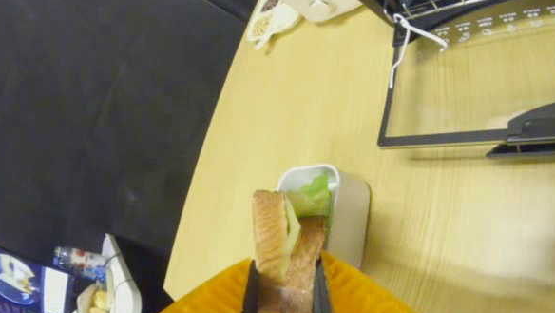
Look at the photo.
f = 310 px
Query: Please report the distance between the lens and the surface at (121, 282). Answer in cm.
Result: 70.4 cm
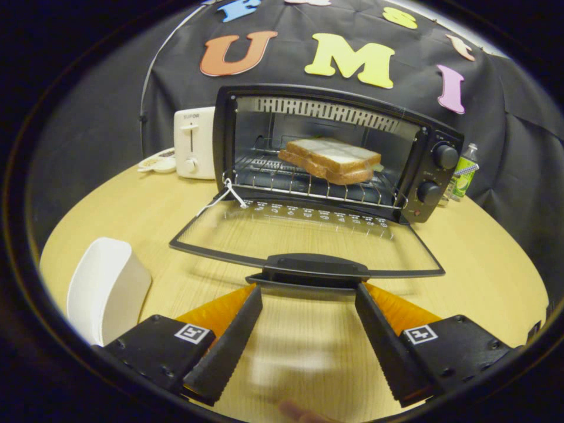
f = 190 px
Query: Please report the distance between the lens and the surface at (388, 272). Answer in cm.
Result: 13.8 cm
